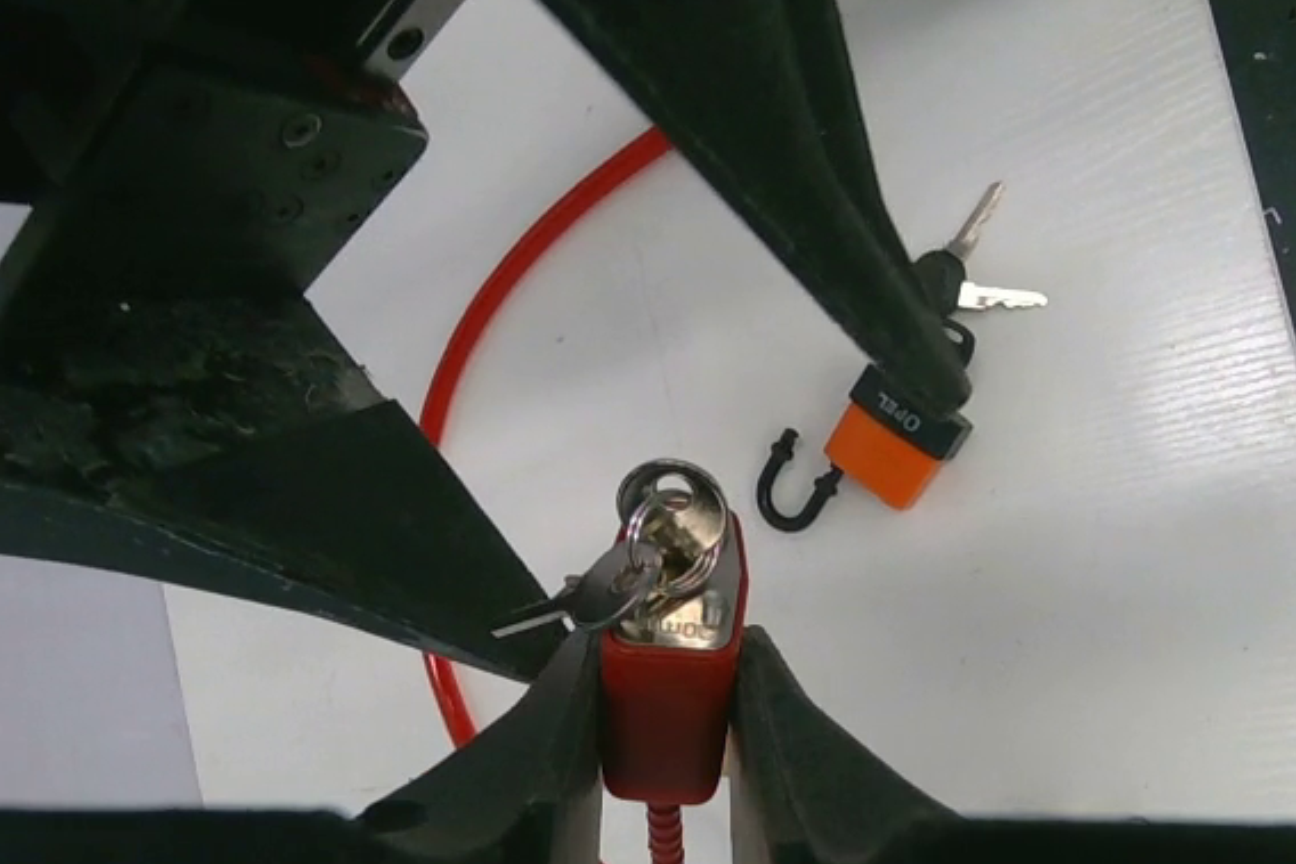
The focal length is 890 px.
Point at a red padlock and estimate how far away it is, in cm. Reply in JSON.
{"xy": [671, 657], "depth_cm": 10.9}
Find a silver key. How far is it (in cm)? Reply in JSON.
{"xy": [966, 240], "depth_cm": 33.9}
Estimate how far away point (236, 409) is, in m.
0.125
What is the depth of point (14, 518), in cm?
10.3
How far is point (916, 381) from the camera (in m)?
0.106
